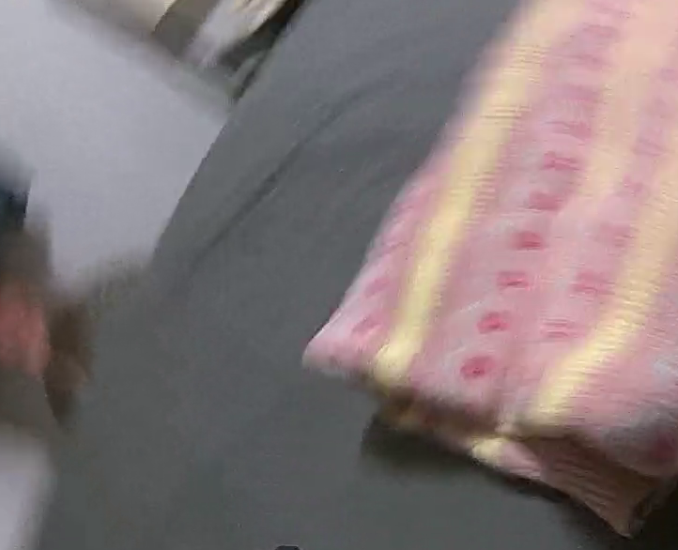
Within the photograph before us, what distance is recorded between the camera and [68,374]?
160.2cm

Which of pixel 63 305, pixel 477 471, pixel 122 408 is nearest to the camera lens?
pixel 477 471

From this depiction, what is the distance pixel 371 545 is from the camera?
0.282m

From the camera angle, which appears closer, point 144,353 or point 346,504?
point 346,504

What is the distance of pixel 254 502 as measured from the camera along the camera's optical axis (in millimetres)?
368

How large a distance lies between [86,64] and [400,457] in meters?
1.706

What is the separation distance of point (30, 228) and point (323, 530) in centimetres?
159.9

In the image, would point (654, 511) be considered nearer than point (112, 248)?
Yes

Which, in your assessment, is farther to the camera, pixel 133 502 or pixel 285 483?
pixel 133 502

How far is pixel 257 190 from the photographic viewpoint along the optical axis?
602mm

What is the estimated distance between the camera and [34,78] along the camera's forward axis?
1.649m

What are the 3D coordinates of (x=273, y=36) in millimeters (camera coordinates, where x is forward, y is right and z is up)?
(1427, -153, 504)

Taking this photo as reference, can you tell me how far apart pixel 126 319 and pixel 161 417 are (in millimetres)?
246

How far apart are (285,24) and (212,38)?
39.4 cm

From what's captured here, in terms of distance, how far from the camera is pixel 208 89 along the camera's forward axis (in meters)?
1.873

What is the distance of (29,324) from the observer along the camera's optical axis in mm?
1383

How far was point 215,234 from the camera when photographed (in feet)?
2.083

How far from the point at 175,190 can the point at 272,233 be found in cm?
140.9

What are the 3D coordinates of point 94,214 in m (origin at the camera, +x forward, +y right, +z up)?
(1.765, -0.644, 0.173)

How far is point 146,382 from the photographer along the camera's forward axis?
589 mm

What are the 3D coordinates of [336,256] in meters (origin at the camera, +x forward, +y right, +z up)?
(0.424, -0.002, 0.011)

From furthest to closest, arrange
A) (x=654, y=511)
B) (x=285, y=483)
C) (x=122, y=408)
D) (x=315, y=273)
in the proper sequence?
(x=122, y=408), (x=315, y=273), (x=285, y=483), (x=654, y=511)

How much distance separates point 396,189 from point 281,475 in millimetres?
174
